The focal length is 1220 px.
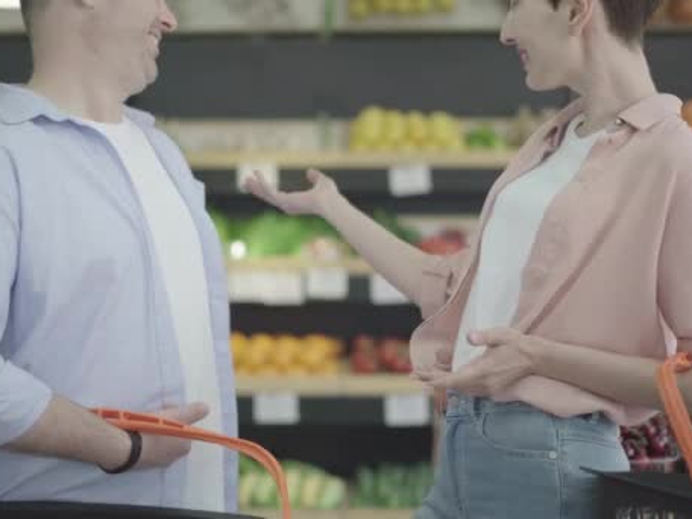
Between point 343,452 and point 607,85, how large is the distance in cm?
347

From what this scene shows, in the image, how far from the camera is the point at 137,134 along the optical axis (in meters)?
1.85

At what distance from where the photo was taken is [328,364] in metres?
4.58

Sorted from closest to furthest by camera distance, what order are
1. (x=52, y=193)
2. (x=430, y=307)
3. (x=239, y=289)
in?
(x=52, y=193)
(x=430, y=307)
(x=239, y=289)

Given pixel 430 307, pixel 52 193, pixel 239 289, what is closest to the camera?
pixel 52 193

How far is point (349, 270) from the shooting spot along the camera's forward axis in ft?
14.4

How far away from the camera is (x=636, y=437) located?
6.73ft

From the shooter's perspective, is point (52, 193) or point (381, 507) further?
point (381, 507)

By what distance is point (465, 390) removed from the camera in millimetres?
1727

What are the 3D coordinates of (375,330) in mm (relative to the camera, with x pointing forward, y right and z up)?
(5157, 125, -298)

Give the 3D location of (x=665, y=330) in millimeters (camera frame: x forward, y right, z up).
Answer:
(1723, 446, -99)

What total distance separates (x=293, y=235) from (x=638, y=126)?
10.6 feet

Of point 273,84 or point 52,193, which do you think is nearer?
point 52,193

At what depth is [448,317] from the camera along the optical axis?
1.93 m

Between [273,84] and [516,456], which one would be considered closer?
[516,456]

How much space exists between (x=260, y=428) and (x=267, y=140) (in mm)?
1187

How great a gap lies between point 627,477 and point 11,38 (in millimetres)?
4074

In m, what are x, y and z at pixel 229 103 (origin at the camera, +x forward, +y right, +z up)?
(5.09, -0.49, 0.65)

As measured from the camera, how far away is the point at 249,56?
16.6 feet

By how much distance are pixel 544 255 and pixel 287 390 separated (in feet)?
8.94

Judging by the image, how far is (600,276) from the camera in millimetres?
1671

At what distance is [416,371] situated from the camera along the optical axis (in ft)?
6.01

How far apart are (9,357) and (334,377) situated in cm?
288
